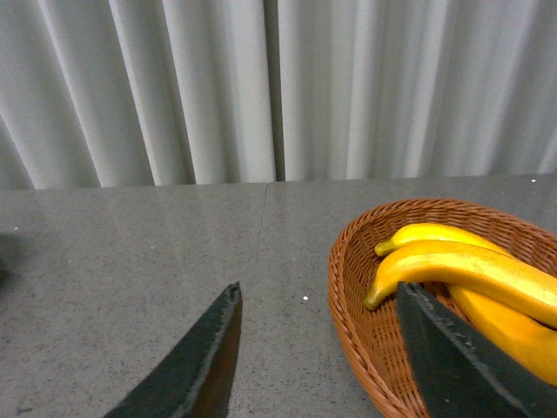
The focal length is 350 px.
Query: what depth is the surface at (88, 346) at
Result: 13.8 inches
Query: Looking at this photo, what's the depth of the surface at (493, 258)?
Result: 12.5 inches
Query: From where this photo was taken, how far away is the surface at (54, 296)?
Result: 16.3 inches
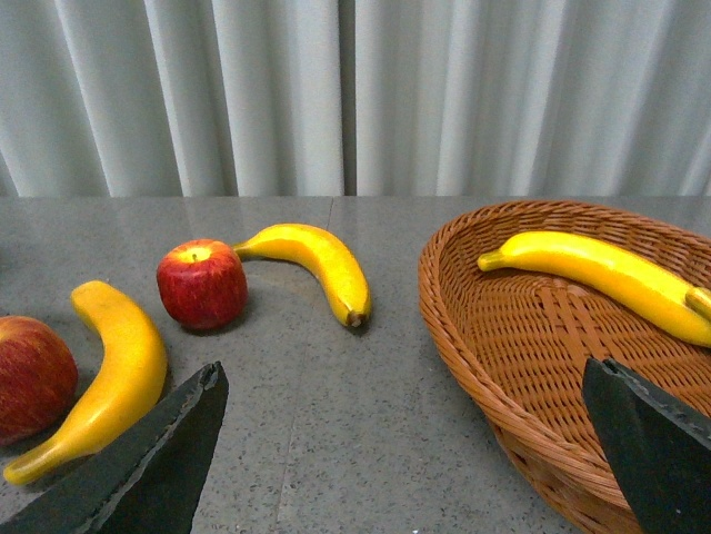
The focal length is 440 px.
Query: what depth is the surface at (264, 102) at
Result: 23.7 inches
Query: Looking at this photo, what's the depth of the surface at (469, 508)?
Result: 9.1 inches
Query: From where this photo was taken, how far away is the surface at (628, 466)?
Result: 3.4 inches
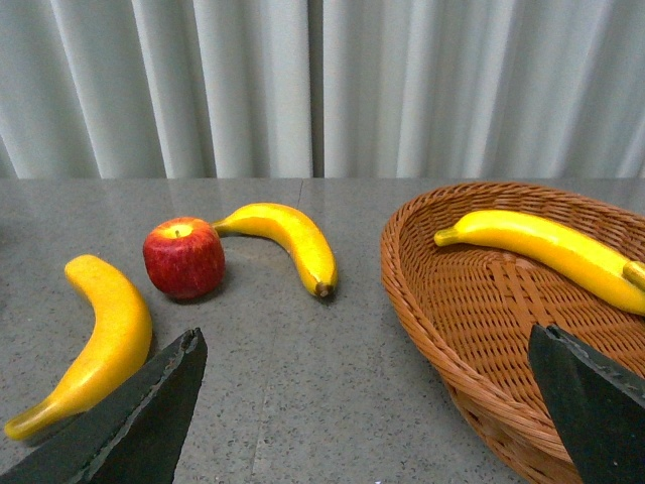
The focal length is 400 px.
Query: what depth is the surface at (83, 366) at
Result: 9.9 inches
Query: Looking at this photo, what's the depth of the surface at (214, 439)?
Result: 9.6 inches
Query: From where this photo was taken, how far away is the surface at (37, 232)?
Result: 19.1 inches
